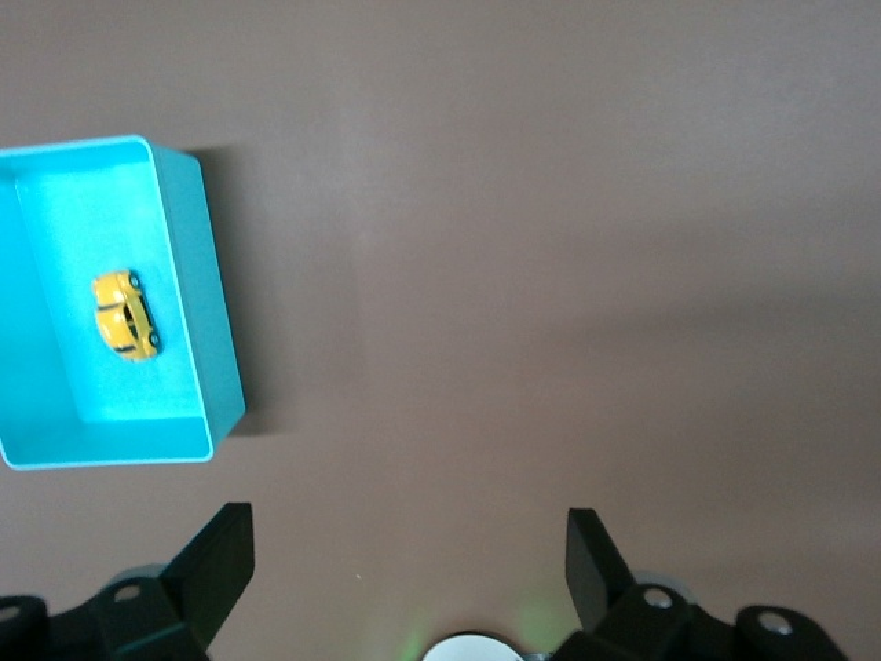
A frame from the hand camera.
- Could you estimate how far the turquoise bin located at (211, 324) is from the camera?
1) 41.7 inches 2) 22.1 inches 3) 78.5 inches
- 2)
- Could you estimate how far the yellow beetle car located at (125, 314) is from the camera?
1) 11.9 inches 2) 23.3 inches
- 2)
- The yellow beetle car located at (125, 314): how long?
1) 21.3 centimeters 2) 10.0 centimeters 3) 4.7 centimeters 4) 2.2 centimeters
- 2)
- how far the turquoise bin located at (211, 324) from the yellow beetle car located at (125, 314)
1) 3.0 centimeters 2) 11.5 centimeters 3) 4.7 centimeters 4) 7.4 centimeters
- 2)
